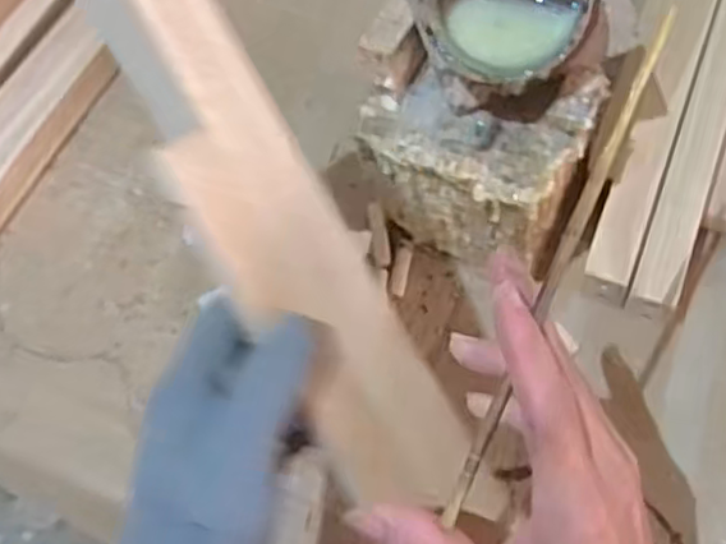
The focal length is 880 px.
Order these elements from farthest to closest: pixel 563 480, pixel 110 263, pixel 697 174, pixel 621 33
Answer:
pixel 110 263 → pixel 697 174 → pixel 621 33 → pixel 563 480

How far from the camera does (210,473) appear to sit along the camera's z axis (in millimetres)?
335

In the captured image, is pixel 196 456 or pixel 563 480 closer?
pixel 563 480

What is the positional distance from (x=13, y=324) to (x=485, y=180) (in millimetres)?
324

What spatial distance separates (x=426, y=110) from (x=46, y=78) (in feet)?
0.951

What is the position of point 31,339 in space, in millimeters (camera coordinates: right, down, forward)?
(-197, 39, 600)

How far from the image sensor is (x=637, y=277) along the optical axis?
1.655 ft

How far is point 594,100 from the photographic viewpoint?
435mm

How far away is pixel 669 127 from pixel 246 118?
0.296 metres

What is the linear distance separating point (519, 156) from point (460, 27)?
0.074 m

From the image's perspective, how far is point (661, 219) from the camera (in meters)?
0.513

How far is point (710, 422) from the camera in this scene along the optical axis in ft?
1.668

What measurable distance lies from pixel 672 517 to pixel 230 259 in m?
0.311

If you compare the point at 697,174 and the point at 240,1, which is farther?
the point at 240,1

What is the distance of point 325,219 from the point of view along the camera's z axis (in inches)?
14.08

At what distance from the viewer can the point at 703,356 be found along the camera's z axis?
20.60 inches

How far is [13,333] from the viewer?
0.602 metres

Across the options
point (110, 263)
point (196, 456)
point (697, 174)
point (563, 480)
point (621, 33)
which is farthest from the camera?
point (110, 263)

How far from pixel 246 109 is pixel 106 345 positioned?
0.285 m

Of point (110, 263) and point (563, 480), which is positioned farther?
point (110, 263)

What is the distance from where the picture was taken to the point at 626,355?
532mm

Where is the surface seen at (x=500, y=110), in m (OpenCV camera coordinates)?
(0.075, -0.088, 0.469)

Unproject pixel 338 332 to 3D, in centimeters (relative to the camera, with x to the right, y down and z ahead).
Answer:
(-0.7, 2.3, 35.3)
